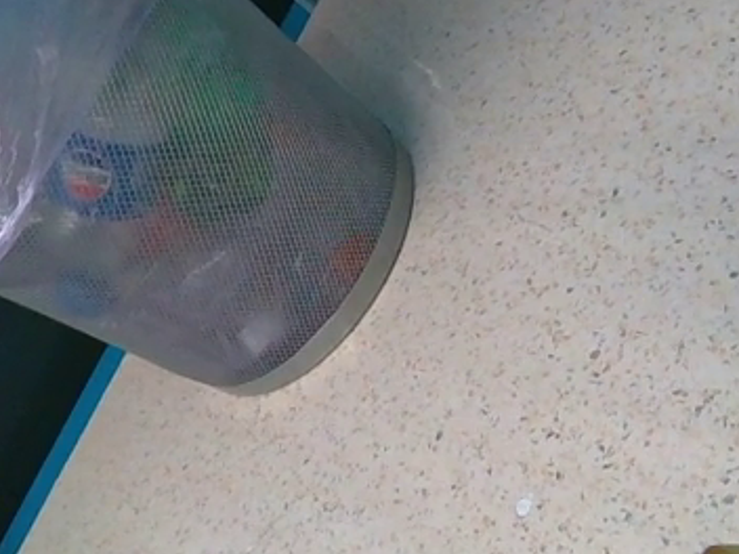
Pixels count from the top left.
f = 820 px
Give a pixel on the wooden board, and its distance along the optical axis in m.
I'd need a view that shows the wooden board, and this one doesn't.
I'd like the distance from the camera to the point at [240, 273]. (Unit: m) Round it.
Approx. 0.45 meters.
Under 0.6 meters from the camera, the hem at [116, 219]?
I can't spot any hem.
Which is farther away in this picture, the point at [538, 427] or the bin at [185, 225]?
The bin at [185, 225].
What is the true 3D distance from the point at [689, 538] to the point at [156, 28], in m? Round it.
Approx. 0.32 meters.
